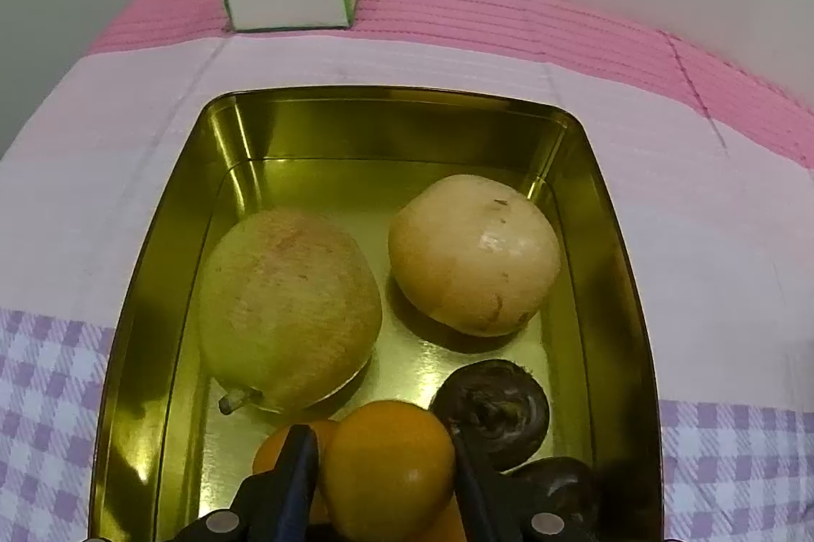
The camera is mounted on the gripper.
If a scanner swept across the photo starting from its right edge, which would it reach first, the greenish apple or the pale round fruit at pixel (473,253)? the pale round fruit
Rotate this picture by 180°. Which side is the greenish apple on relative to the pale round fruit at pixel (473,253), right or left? right
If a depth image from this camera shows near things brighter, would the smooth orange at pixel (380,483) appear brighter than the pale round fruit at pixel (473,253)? yes
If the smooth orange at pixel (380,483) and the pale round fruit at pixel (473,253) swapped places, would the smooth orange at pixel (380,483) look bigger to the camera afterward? no
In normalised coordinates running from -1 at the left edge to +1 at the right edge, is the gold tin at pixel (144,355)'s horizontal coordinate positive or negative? negative
